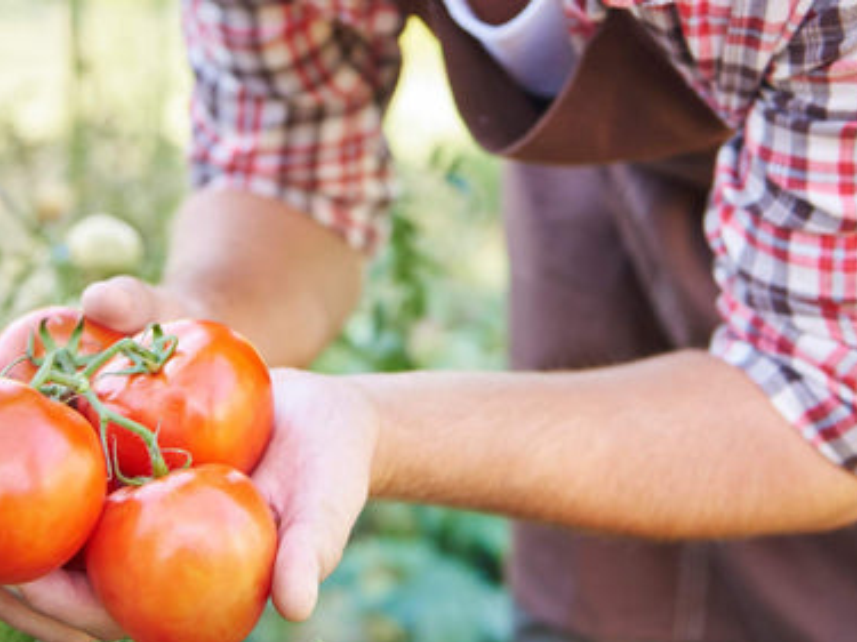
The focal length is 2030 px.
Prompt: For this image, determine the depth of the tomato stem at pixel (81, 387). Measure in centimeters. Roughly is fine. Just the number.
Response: 76

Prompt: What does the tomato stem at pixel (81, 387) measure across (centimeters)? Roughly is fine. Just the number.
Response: 4

